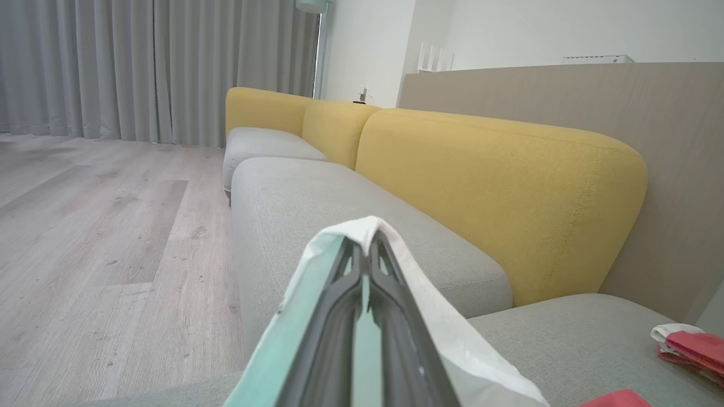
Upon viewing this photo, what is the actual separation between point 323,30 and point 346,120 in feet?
6.604

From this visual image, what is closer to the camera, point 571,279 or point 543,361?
point 543,361

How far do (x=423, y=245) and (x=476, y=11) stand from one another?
1.547 metres

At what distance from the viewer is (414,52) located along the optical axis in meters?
1.703

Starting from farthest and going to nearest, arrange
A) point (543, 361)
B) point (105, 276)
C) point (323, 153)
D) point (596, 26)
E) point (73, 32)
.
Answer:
1. point (73, 32)
2. point (323, 153)
3. point (596, 26)
4. point (105, 276)
5. point (543, 361)

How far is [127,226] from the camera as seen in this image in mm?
1204

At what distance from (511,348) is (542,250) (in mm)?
383

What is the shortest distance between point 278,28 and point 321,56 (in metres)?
0.523

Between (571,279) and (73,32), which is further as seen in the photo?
(73,32)

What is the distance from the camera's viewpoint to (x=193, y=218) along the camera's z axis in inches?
54.60

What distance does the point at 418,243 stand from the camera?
65.0 centimetres

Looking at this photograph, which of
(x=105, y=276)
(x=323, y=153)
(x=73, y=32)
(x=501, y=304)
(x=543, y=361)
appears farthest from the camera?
(x=73, y=32)

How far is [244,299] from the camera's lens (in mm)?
579

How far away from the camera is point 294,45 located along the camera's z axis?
3.161 metres

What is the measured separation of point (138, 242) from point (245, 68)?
2.528 metres

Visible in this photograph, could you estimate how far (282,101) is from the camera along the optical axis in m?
2.536

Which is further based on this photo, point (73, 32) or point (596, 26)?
point (73, 32)

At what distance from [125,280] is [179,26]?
2.826m

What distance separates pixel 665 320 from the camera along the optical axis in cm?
48.6

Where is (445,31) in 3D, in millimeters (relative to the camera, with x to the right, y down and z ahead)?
(509, -1047, 1734)

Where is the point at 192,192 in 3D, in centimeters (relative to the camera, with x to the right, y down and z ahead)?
(-103.6, -6.7, 172.0)

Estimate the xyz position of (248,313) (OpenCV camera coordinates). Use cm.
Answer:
(-21.3, 20.8, 52.0)

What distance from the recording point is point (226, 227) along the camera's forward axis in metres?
1.349
